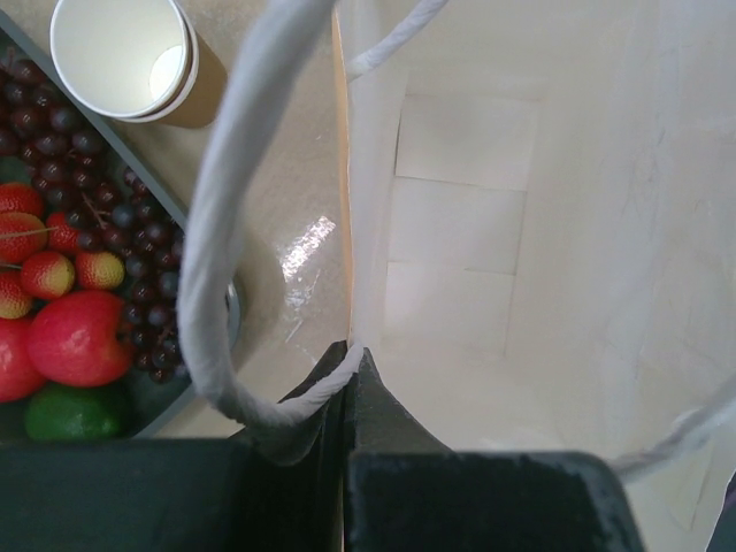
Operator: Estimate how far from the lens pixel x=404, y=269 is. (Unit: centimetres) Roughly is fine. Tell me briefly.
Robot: 27 centimeters.
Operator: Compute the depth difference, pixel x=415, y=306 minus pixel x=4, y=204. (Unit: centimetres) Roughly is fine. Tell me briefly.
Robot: Depth difference is -8 centimeters.
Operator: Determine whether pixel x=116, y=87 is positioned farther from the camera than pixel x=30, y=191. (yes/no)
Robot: No.
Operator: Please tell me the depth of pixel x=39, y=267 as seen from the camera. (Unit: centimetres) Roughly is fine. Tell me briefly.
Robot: Depth: 34 centimeters.
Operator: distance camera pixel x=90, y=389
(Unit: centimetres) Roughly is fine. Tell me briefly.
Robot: 37 centimeters or so.
